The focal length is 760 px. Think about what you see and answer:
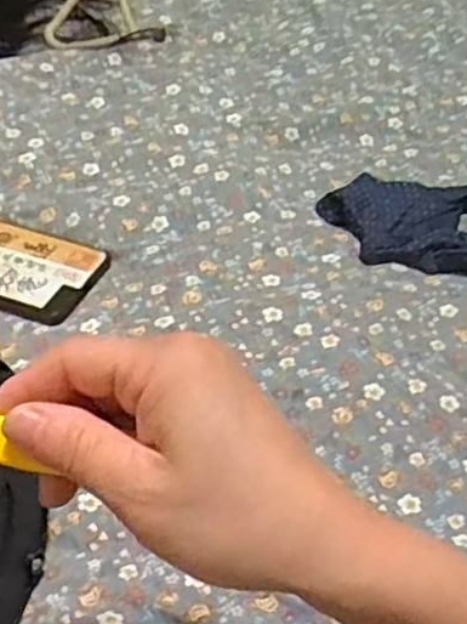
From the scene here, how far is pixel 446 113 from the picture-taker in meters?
0.70

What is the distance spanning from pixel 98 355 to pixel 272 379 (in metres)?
0.23

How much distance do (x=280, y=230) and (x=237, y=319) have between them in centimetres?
11.2

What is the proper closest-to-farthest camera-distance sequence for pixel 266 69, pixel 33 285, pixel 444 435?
pixel 444 435
pixel 33 285
pixel 266 69

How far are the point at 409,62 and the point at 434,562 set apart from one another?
621mm

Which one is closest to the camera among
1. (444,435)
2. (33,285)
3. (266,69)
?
(444,435)

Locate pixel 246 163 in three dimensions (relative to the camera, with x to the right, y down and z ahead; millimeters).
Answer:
(12, -119, 626)

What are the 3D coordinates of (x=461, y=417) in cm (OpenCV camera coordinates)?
(14.3, 6.6, 46.2)

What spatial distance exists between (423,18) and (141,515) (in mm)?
736

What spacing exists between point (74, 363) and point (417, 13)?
717 mm

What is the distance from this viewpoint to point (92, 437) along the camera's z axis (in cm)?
25.2

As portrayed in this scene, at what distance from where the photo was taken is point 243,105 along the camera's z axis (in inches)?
27.40

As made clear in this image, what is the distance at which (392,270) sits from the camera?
0.55 metres

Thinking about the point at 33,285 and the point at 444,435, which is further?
the point at 33,285

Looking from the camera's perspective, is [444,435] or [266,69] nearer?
[444,435]

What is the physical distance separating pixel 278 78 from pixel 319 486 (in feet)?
1.87

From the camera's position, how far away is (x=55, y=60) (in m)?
0.76

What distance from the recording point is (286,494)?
0.769 ft

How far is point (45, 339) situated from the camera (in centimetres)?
51.1

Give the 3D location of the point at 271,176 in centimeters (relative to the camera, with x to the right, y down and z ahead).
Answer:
(3.2, -10.9, 62.3)

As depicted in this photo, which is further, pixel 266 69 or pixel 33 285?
pixel 266 69

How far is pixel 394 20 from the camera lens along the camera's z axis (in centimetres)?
82.0

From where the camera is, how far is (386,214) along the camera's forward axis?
575 mm
